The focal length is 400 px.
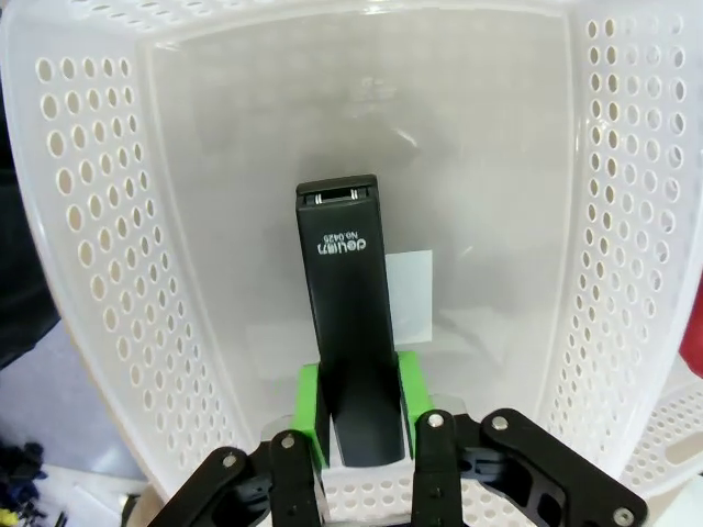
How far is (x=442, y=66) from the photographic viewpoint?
0.14 meters

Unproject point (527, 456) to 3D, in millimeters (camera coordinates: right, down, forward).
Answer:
(44, 47, 85)

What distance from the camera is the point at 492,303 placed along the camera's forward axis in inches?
7.45

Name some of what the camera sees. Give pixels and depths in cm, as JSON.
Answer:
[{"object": "white label", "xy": [412, 294], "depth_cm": 18.4}, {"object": "black stapler", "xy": [343, 309], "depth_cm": 13.2}]

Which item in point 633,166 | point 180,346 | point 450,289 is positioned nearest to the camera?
point 633,166

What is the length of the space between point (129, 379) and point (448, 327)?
146 millimetres

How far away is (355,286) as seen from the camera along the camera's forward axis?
0.13m

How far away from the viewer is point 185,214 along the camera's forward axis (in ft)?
0.53

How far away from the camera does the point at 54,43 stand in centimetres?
7.9

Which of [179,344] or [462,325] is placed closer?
[179,344]

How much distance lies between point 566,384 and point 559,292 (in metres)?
0.06

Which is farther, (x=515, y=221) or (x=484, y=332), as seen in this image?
(x=484, y=332)

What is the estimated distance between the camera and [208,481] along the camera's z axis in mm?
88

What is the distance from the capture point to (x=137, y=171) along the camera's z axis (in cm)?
13.7

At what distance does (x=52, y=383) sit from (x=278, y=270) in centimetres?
175.7

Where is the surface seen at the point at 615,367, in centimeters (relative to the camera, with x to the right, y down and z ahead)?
(12.3, 4.5, 15.4)

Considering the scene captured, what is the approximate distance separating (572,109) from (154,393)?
0.699ft

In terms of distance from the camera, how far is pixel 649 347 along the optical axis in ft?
0.43
